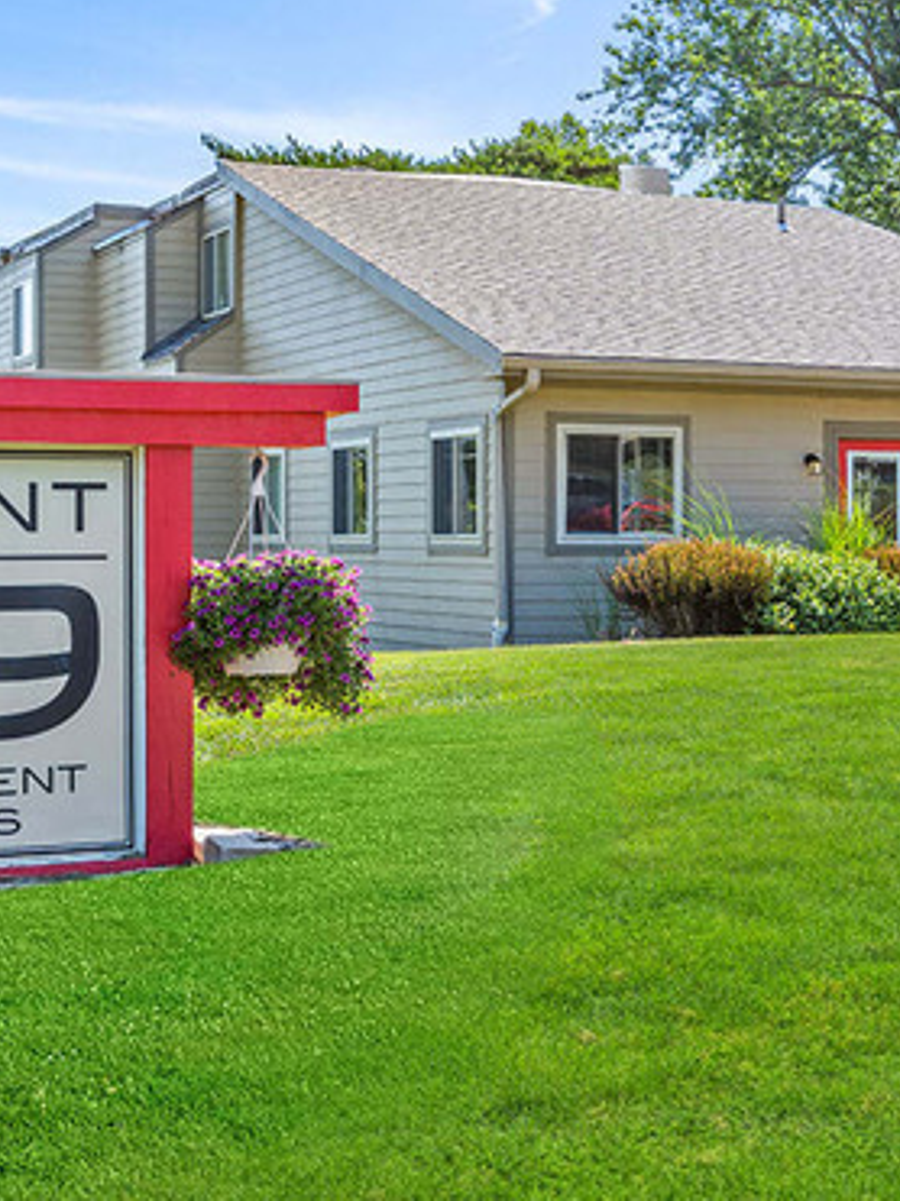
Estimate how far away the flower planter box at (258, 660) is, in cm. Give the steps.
Endpoints: (224, 665), (302, 660)
Actual size ≈ 28.4 cm
Size in pixels = √((302 - 224)² + (665 - 660)²) = 78 px
Focal length ≈ 1840 px
Distance = focal length × actual size / size in pixels = 1840 × 28.4 / 78 = 669.9 cm
